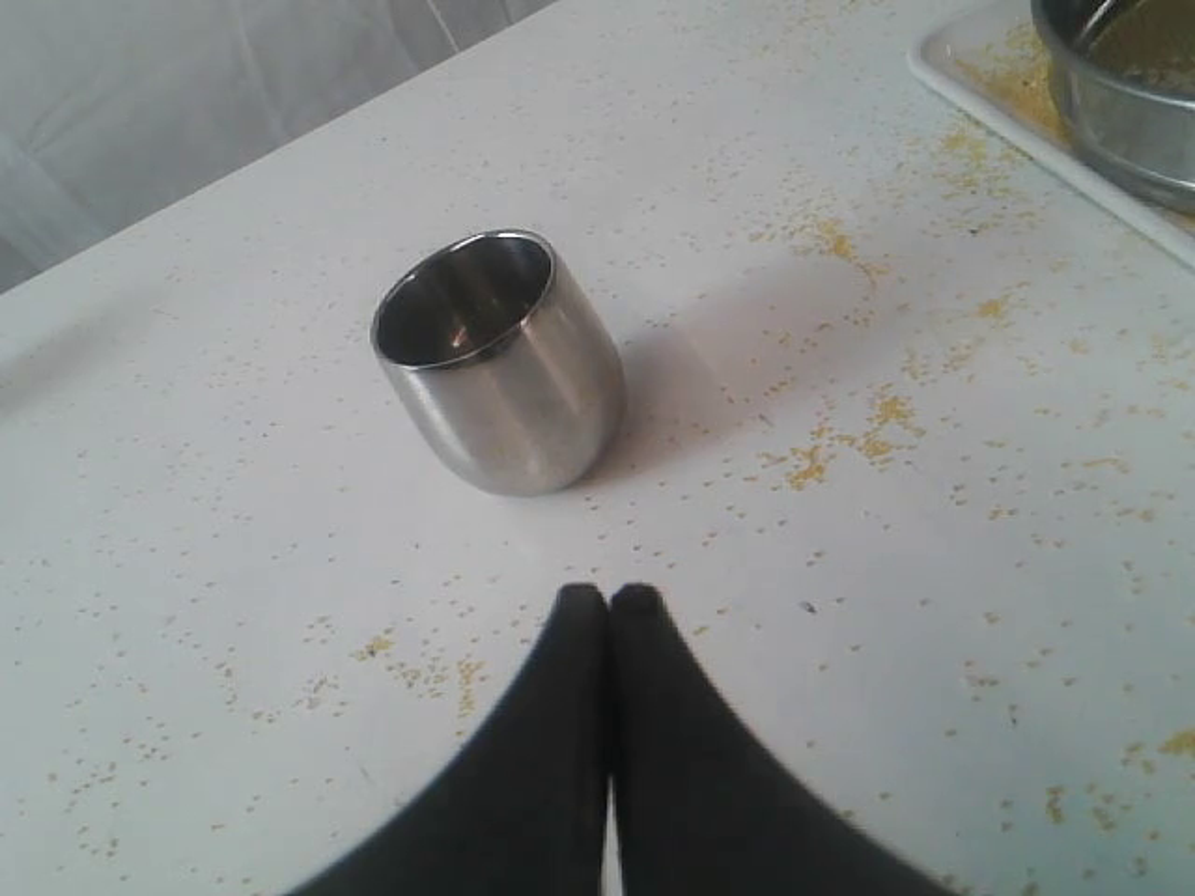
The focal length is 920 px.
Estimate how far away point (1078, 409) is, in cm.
27.5
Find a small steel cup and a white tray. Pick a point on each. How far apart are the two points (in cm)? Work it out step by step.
Small steel cup: pixel (492, 344), depth: about 27.6 cm
White tray: pixel (984, 60), depth: about 41.8 cm
Offset across the image: about 24.8 cm
Depth offset = 41.8 - 27.6 = 14.2 cm
Distance = sqrt(offset across the image^2 + depth offset^2) = sqrt(24.8^2 + 14.2^2) = 28.6 cm
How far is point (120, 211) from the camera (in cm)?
75.2
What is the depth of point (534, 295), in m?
0.316
